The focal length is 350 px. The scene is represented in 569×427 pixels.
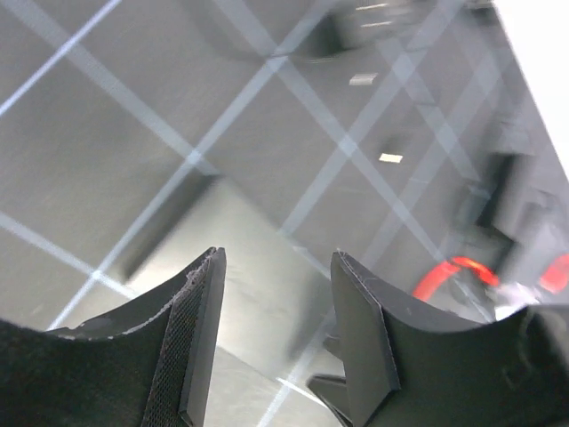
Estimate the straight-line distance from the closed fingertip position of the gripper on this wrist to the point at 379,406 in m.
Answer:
0.08

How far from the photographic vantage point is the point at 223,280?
149mm

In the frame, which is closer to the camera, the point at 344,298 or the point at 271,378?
the point at 344,298

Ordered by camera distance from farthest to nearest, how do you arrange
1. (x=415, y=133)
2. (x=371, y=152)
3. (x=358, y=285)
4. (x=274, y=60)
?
(x=415, y=133) → (x=371, y=152) → (x=274, y=60) → (x=358, y=285)

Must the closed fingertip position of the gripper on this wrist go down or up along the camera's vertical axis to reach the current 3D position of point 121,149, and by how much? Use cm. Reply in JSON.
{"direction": "up", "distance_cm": 6.5}

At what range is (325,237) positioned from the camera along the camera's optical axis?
0.35 metres

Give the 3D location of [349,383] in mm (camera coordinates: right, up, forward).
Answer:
(21, -55, 114)

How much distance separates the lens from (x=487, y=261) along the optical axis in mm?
500

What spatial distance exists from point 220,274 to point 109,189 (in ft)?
0.49

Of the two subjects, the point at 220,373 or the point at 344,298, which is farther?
the point at 220,373

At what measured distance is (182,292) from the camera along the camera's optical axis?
96 mm

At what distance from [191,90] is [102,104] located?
0.211 feet

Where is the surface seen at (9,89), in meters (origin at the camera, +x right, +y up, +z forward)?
(-0.169, 0.077, 0.211)

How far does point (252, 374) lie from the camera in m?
0.33

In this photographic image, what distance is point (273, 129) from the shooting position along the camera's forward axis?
308 millimetres

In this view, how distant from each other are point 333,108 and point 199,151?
0.14m

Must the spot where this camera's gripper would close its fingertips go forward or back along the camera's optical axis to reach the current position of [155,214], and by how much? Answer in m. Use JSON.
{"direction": "forward", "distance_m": 0.115}

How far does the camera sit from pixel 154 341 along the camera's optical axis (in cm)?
6.8

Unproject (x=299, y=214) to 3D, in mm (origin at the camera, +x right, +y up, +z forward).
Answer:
(13, 1, 332)

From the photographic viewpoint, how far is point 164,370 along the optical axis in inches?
2.91

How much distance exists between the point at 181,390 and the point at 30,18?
0.25m

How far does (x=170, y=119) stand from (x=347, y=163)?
0.18m

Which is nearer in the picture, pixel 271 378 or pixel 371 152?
pixel 271 378

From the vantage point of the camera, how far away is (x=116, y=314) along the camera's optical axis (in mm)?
81

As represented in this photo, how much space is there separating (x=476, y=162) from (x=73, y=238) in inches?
18.76

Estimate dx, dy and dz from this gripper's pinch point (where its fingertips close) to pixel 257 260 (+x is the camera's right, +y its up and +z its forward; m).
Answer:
(-0.022, -0.022, 0.164)

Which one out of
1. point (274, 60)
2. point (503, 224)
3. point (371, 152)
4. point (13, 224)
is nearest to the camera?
point (13, 224)
